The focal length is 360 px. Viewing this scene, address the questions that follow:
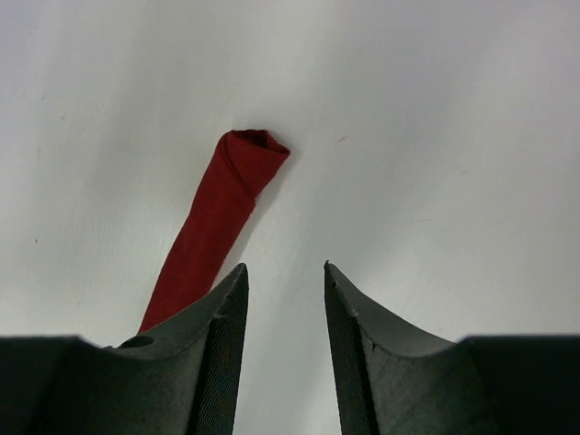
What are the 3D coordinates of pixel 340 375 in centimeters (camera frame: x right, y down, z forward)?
(1.5, 4.7, 10.5)

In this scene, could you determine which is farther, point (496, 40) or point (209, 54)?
point (209, 54)

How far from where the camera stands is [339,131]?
310 millimetres

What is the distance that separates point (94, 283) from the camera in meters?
0.382

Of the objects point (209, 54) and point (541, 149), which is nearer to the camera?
point (541, 149)

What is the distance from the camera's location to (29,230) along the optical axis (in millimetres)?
387

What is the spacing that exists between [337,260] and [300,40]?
19.4 cm

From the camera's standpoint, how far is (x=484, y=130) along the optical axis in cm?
28.8

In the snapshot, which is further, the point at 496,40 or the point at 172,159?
the point at 172,159

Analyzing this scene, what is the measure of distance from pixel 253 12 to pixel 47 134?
0.795 feet

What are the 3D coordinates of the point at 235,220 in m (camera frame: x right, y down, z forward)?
(-0.047, 0.002, 0.310)

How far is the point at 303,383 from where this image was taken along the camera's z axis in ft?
1.160

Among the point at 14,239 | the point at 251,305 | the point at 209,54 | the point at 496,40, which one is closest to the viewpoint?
the point at 496,40

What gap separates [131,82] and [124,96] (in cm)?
1.5

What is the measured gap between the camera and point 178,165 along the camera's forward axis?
0.343m

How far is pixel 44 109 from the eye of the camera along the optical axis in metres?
0.361

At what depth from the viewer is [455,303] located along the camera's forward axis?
31.4cm

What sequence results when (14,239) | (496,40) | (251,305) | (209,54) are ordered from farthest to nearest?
1. (14,239)
2. (251,305)
3. (209,54)
4. (496,40)

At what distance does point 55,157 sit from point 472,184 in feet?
1.315

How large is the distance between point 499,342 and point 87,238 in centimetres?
41.3

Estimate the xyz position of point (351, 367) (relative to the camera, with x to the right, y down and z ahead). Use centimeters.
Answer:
(1.5, 3.5, 8.4)

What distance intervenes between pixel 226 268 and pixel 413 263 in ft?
0.570

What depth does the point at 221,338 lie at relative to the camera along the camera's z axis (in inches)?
3.47
